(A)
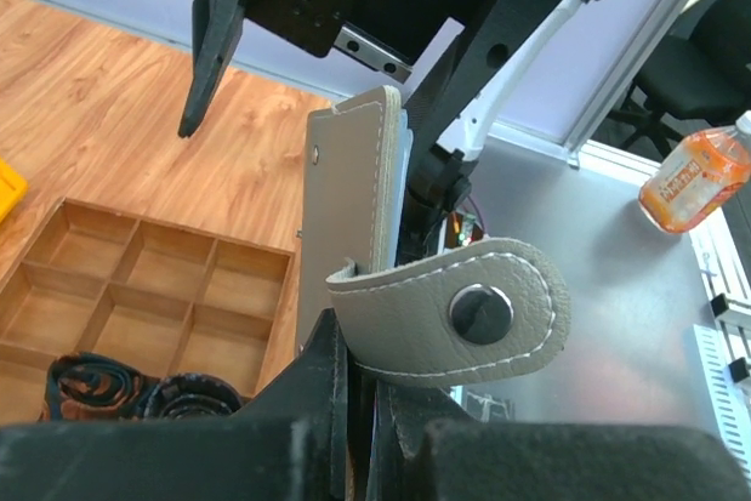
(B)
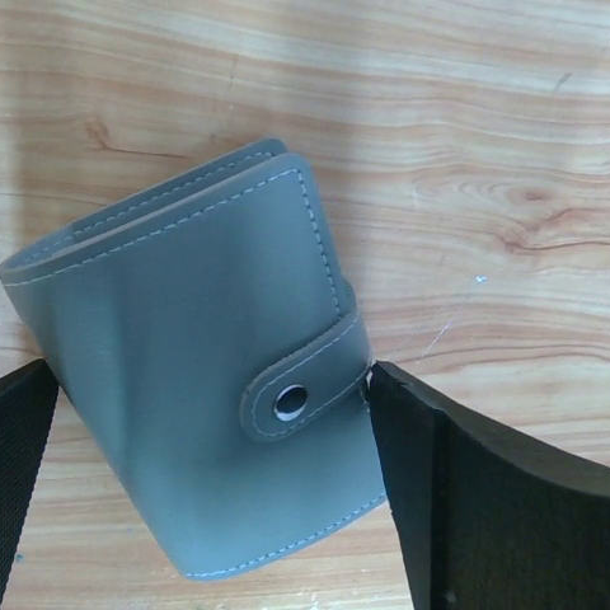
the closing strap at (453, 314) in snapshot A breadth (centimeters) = 2.1
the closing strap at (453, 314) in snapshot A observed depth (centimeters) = 8.0
